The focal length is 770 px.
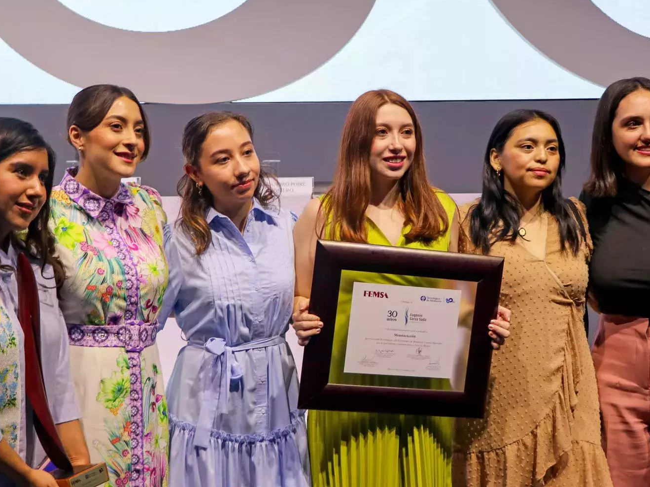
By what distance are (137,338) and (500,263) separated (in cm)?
103

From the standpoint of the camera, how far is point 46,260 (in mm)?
1938

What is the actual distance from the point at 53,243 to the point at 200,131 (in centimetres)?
59

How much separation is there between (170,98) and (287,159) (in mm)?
1255

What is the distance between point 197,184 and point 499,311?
3.23 feet

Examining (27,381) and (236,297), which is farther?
(236,297)

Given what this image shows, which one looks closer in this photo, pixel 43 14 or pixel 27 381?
pixel 27 381

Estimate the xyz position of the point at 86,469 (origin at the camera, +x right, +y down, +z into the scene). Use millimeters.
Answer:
(-545, 517, 1779)

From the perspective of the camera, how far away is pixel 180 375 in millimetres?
2262

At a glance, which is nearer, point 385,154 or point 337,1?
point 385,154

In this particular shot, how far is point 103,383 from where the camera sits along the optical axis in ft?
6.81

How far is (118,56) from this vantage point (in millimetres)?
4042

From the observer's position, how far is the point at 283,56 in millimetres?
4084

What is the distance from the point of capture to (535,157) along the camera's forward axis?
238cm

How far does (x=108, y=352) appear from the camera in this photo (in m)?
2.10

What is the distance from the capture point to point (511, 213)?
243cm

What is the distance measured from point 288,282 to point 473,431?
73cm

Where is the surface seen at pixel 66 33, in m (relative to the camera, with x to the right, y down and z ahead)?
(-1.34, -1.09, 4.02)

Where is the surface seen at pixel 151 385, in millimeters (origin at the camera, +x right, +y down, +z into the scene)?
(-486, 398, 2169)

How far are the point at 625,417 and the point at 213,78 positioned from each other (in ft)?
8.71

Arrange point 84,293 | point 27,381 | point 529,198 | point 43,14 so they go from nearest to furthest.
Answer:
point 27,381 → point 84,293 → point 529,198 → point 43,14

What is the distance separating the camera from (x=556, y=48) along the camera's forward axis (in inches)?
163

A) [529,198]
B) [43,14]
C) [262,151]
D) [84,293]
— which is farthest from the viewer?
[262,151]
